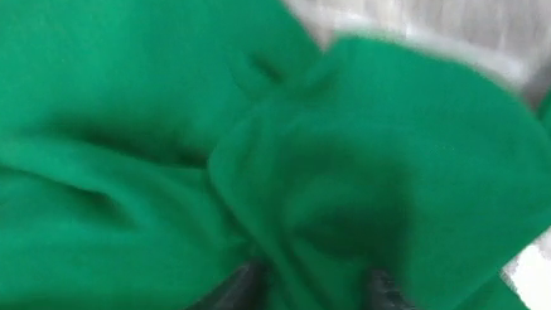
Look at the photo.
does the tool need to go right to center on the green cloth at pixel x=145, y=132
no

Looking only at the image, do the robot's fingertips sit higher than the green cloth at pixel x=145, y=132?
no

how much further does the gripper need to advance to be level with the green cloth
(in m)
0.059 m

